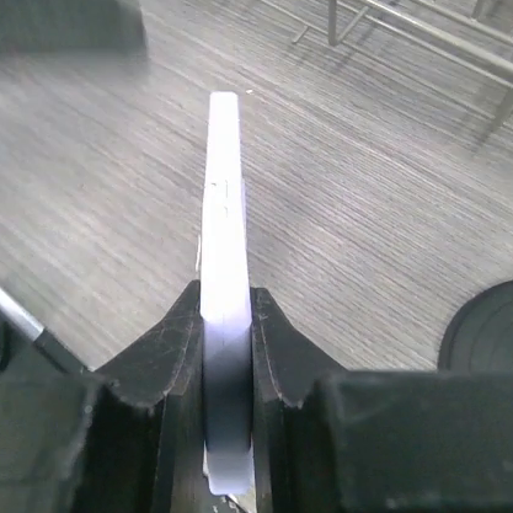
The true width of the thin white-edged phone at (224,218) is 1.2 centimeters.
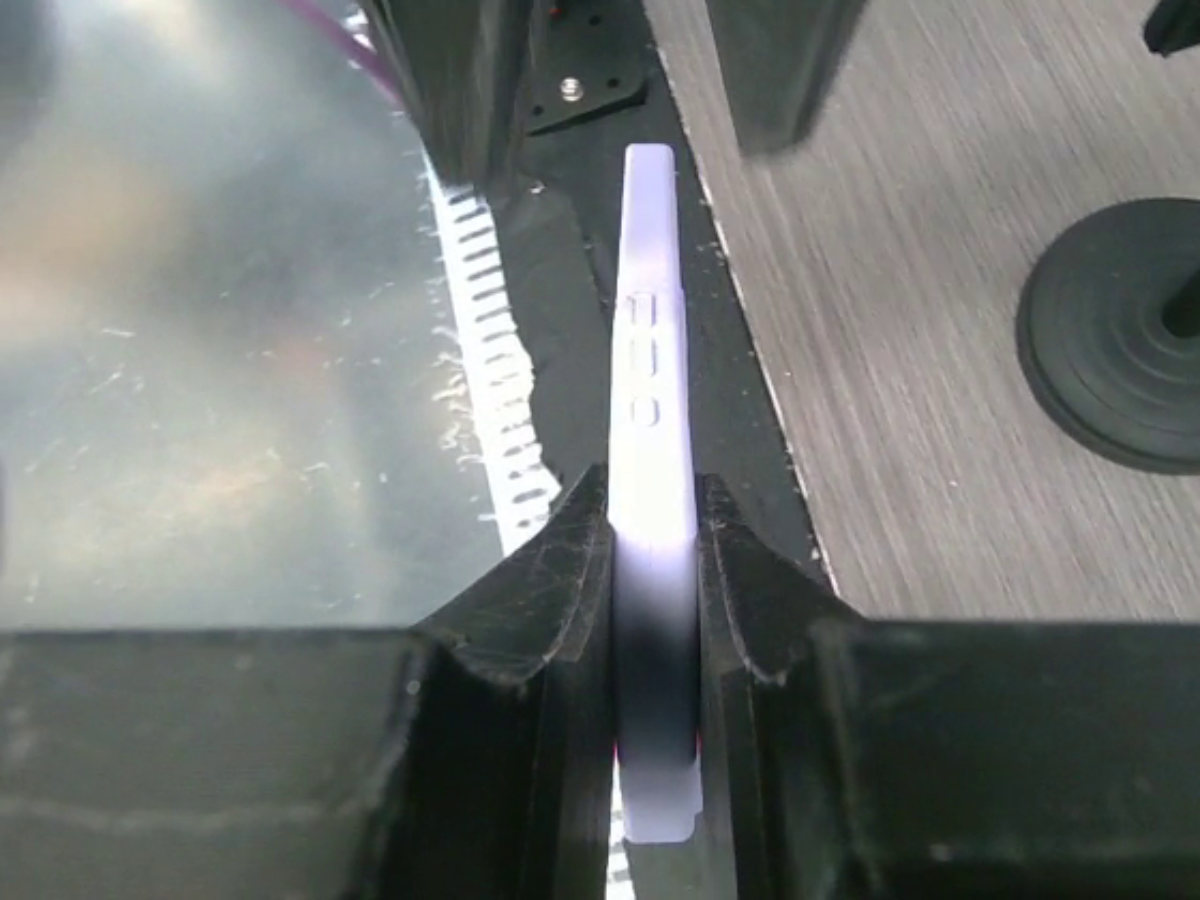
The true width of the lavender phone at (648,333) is 1.2 centimeters.
